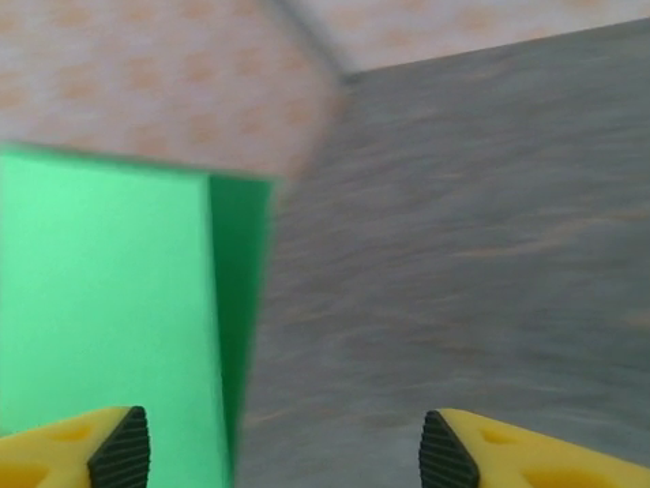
how far left-right is the green paper at (128, 262) relative to the hand
Answer in cm. Round it. Format: JSON Use signs: + is right. Answer: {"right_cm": -4}
Determine the axial distance between the fingertips and the green paper at (128, 262). Answer in cm. Round it. Format: JSON Answer: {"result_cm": 4}
